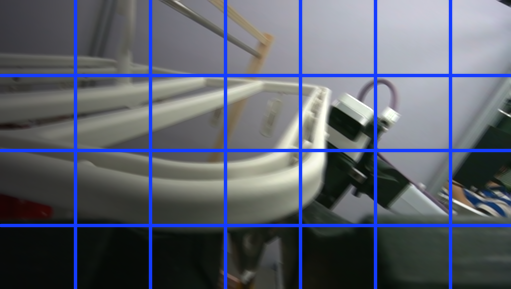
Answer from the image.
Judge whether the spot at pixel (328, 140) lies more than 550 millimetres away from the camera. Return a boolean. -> False
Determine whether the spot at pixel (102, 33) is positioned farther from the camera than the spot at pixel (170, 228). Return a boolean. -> True
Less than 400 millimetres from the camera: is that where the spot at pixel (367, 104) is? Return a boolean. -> False
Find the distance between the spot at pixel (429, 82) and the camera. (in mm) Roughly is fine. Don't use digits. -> Seven hundred two millimetres
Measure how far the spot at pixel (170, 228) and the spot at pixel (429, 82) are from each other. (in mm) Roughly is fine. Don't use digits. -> Eight hundred twenty-eight millimetres
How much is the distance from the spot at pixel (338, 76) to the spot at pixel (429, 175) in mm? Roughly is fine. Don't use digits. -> Four hundred seven millimetres
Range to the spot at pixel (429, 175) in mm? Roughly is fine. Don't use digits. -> Seven hundred sixty-six millimetres
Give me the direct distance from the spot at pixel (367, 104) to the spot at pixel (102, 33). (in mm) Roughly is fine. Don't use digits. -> Seven hundred thirty-one millimetres
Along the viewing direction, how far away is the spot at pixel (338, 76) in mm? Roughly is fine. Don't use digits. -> Seven hundred six millimetres
